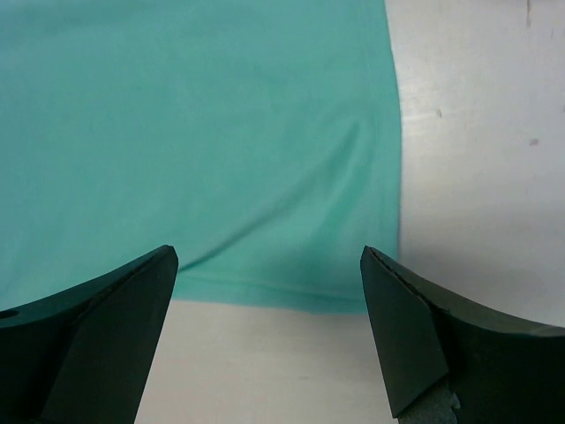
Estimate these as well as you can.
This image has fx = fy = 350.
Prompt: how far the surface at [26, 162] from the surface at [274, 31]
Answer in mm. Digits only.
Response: 252

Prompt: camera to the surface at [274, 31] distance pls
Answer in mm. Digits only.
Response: 225

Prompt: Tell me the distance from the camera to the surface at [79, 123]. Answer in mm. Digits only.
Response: 284

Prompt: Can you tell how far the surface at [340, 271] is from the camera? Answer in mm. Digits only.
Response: 231

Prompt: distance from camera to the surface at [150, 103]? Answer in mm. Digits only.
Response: 261

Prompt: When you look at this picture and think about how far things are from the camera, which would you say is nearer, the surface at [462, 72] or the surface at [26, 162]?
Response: surface at [462, 72]

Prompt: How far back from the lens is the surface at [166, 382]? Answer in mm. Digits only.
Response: 290

